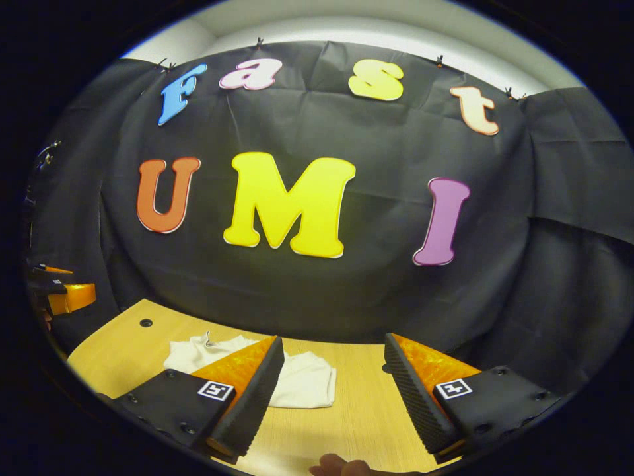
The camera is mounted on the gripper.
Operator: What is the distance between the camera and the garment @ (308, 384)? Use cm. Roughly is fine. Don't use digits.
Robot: Forty-five centimetres.
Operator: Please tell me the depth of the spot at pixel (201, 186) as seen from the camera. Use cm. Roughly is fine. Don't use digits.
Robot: Fifty-eight centimetres.
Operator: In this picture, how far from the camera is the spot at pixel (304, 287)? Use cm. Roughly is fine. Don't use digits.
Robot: Sixty-three centimetres.
